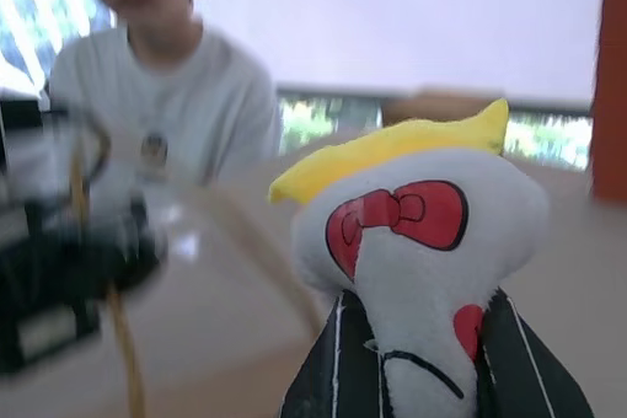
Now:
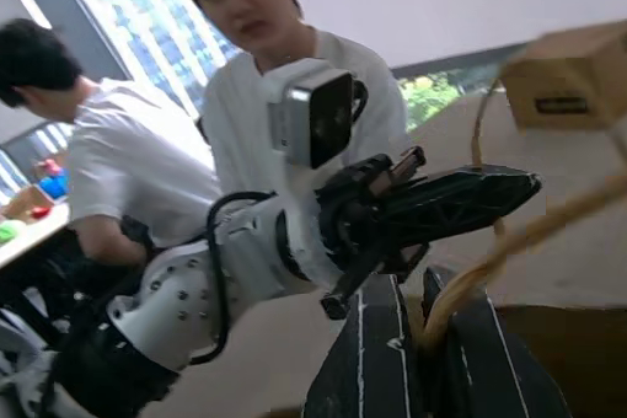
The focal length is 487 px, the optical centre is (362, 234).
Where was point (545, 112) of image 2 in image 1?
hidden
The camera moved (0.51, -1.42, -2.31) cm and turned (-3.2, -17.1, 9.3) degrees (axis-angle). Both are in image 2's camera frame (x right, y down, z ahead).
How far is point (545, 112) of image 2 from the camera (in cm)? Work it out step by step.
In image 1: hidden, so can't triangulate
Estimated depth ≈ 64.4 cm
